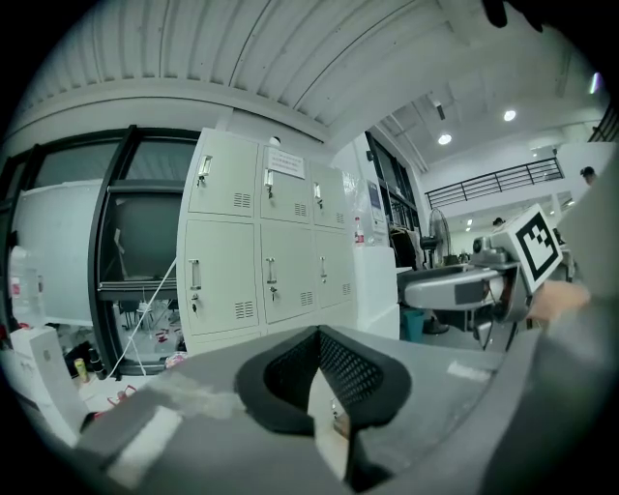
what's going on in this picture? it's a fisheye view from a gripper in a bright indoor space, with pale metal cabinets ahead, dark-framed windows on the left and a railing up on the right.
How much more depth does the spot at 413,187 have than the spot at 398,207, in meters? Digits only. 1.17
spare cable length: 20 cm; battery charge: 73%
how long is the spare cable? 20 cm
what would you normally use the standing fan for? blowing air to cool people down
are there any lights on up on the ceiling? yes, a few ceiling lights are on.
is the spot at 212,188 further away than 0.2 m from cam yes
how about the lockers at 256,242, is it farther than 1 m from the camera no
